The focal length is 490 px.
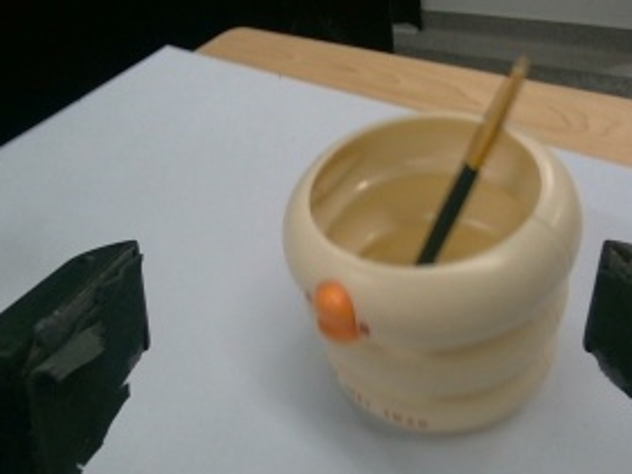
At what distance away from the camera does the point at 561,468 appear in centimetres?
18.5

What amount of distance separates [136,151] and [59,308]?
38.7 cm

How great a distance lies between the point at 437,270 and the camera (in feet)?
0.467

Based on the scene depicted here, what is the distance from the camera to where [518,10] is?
5.152ft

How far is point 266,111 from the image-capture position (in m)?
0.424

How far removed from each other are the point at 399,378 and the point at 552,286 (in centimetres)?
6.1

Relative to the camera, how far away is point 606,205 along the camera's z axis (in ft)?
0.878

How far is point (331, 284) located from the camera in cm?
15.2

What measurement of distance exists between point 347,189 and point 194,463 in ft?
0.463

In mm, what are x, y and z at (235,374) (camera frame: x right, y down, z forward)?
(-41, 70, 248)

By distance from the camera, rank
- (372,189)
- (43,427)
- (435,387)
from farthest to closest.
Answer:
(372,189)
(435,387)
(43,427)

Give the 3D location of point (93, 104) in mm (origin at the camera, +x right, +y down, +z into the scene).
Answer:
(-233, -139, 512)

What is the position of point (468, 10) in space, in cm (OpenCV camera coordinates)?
(52.8, -78.3, 168.0)

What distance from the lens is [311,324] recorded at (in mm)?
259

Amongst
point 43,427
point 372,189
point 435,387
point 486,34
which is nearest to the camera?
point 43,427

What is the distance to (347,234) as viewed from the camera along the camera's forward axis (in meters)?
0.219

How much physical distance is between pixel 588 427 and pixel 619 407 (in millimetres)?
16

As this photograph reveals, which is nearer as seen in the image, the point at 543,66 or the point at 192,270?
the point at 192,270

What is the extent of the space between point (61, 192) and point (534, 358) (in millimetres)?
382

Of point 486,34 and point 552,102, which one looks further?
point 486,34

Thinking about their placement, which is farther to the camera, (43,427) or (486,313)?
(486,313)

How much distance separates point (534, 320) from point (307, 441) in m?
0.114

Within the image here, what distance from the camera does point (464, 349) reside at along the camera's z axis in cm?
15.5
